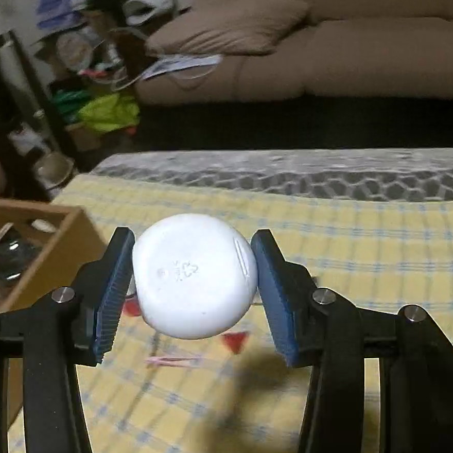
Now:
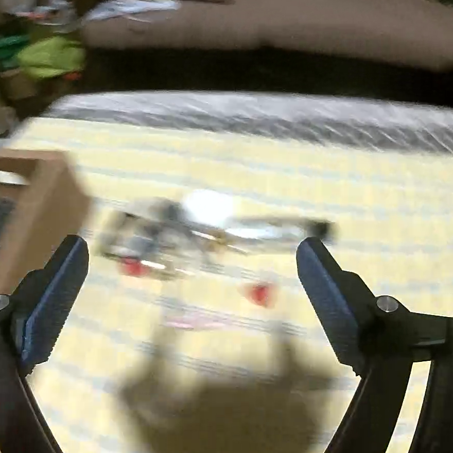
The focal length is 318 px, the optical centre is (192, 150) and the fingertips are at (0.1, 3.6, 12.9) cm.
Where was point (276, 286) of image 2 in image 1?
[247, 334]
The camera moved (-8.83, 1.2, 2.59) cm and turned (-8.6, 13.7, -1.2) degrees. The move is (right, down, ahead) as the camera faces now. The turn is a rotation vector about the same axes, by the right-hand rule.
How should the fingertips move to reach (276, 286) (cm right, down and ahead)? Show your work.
Same point in image 1: (247, 334)
Lens distortion: large, but it has little effect on this depth
Without the rotation = (247, 334) rotated by (8.6, -13.7, 1.2) degrees = (166, 274)
Disparity in x = 166 - 276 = -110 px
Pixels from centre = 166 - 192 = -26 px
Depth = (focal length * move right - pixels from centre * move ahead) / disparity = (318 * (-8.83) - (-26) * 2.59) / (-110) = (-2807.94 - (-67.34)) / (-110) = -2740.6 / (-110) = 24.9 cm
Right of the camera ≈ 7.2 cm
Down from the camera ≈ 11.7 cm
From the fingertips = (right, down, depth) - fingertips = (7.2, 11.7, 24.9) - (0.1, 3.6, 12.9) = (7.1, 8.1, 12.0) cm
Between the fingers? no
